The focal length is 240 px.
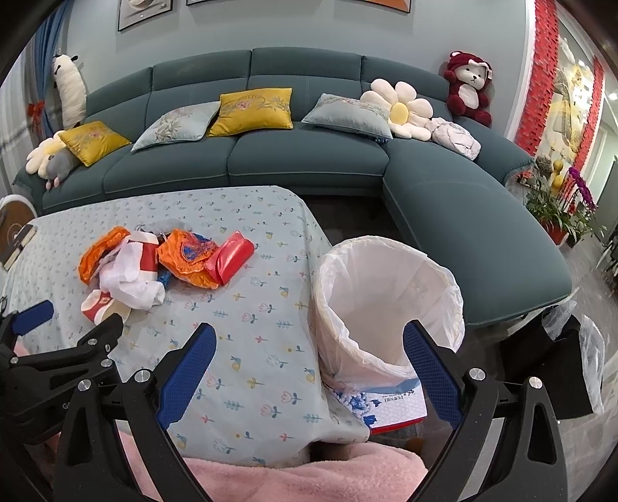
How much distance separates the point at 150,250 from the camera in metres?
0.338

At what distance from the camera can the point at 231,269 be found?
35.8cm

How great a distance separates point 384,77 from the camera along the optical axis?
1072mm

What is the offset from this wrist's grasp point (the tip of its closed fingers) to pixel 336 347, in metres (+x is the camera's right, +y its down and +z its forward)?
(0.031, 0.071, 0.150)

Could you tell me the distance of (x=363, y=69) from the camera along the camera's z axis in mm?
1058

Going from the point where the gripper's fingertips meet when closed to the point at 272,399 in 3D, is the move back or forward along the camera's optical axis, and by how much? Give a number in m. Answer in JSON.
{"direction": "forward", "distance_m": 0.119}

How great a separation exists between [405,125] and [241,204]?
95.7cm

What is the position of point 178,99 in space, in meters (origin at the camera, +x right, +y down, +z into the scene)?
(-0.810, -0.982, 1.059)

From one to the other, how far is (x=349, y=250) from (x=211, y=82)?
139.8 cm

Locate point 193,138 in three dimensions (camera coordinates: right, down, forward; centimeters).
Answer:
(-52.6, -54.2, 88.2)

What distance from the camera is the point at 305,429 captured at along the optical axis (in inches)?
8.89

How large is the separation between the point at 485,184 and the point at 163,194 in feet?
3.249

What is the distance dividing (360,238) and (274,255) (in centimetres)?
15.1

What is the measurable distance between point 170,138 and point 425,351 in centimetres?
121.6

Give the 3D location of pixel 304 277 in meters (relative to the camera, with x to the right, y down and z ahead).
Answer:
(-0.009, 0.027, 0.363)

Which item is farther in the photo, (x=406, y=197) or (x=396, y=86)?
(x=396, y=86)

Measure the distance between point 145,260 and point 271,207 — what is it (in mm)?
262

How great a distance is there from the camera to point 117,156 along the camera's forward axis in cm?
87.4

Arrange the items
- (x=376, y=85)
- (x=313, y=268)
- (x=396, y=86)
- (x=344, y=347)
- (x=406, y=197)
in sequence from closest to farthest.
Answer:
1. (x=344, y=347)
2. (x=313, y=268)
3. (x=406, y=197)
4. (x=376, y=85)
5. (x=396, y=86)

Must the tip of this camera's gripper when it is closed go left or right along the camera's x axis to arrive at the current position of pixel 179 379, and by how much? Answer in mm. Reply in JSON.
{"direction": "left", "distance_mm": 52}

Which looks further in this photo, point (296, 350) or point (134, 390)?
point (296, 350)

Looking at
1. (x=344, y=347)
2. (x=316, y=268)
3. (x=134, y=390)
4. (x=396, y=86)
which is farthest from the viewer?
(x=396, y=86)

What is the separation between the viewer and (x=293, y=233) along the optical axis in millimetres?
423

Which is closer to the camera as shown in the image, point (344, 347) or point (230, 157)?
point (344, 347)

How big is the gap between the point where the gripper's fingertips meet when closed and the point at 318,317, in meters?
0.185

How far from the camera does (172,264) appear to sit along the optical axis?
12.97 inches

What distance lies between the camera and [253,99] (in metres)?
0.916
